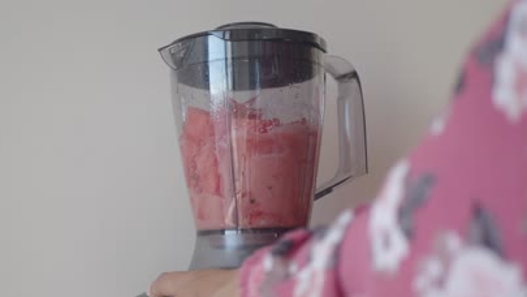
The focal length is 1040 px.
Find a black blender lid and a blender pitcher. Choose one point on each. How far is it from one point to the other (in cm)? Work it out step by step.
Black blender lid: pixel (243, 56), depth ≈ 103.6 cm
Blender pitcher: pixel (259, 124), depth ≈ 104.7 cm
Difference in the image plane ≈ 6.9 cm
Depth difference = 104.7 - 103.6 = 1.1 cm
Straight-line distance = √(difference in the image plane² + depth difference²) = √(6.9² + 1.1²) = 7.0 cm
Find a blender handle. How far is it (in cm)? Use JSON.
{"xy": [346, 124], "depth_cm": 114.2}
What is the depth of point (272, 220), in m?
1.04
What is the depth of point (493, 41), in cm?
67.4
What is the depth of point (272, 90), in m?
1.06
